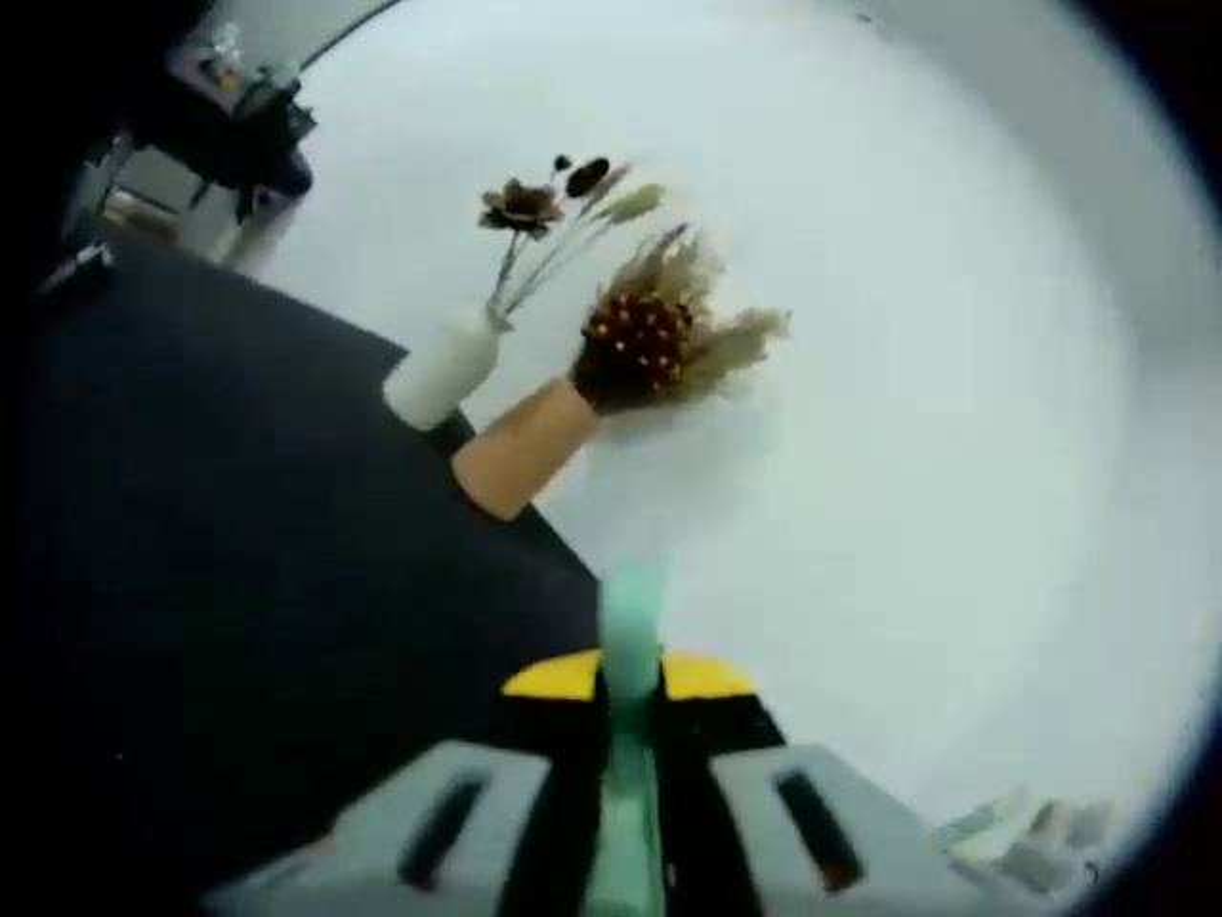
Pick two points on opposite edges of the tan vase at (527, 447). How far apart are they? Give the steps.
True size ≈ 7.6 cm
Endpoints: (501, 416), (552, 478)
Size in the image = √((552 − 501)² + (478 − 416)²) = 80 px
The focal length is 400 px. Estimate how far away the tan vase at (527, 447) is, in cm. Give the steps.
Distance from the camera = focal length × true size / size in the image = 400 × 7.6 / 80 = 38.0 cm
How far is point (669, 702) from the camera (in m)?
0.08
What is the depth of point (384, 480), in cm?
25.1
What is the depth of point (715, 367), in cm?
40.9
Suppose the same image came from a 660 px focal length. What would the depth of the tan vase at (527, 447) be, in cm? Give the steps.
Distance from the camera = focal length × true size / size in the image = 660 × 7.6 / 80 = 62.7 cm
